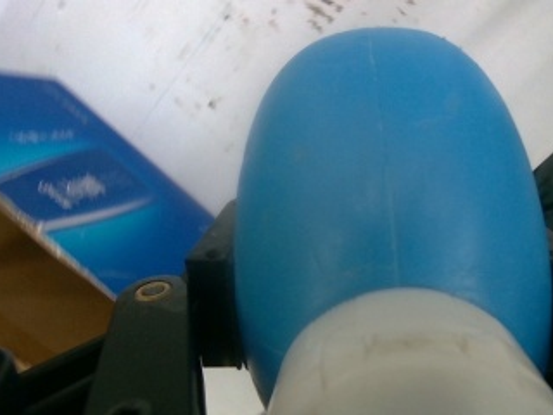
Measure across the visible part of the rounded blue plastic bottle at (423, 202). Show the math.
Actual size ≈ 6.3 cm
Edge pixels: (236, 225), (535, 189)
Apparent size = sqrt((535 - 236)^2 + (225 - 189)^2) = 301 px
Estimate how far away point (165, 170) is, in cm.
36.5
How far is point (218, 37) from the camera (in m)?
0.329
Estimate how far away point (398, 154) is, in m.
0.071
